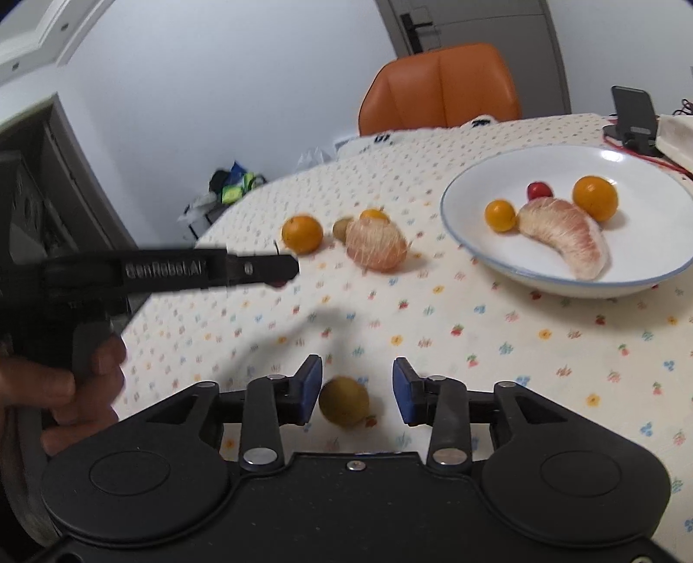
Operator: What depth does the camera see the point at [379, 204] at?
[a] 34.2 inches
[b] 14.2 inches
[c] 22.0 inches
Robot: [b] 14.2 inches
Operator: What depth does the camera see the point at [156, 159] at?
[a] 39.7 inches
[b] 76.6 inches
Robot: [b] 76.6 inches
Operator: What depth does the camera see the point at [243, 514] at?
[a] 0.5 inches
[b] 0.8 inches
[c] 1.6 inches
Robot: [c] 1.6 inches
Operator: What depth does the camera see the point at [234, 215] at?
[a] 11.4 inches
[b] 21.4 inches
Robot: [b] 21.4 inches
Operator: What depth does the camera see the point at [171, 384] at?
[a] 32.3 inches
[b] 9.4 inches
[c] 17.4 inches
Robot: [b] 9.4 inches
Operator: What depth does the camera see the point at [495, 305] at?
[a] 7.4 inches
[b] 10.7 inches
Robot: [a] 7.4 inches
